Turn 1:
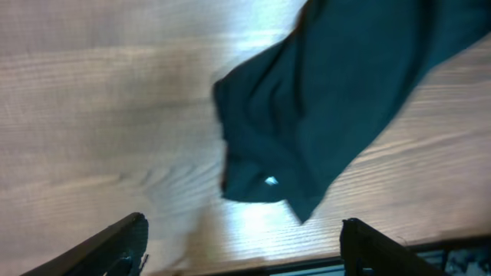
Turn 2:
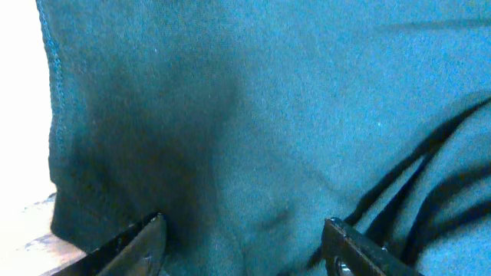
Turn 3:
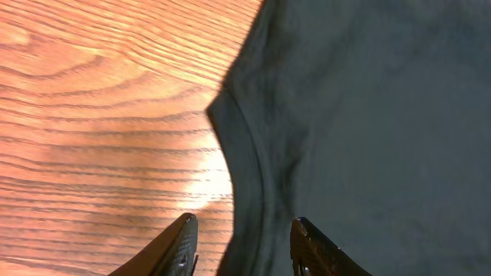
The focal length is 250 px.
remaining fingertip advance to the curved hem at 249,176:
6.9cm.
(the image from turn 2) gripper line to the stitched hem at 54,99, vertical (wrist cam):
Up by 4.2cm.
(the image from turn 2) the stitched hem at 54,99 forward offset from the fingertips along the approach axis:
2.6cm.
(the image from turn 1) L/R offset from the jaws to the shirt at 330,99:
Right by 10.7cm.
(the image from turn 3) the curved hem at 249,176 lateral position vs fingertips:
Right by 0.3cm.
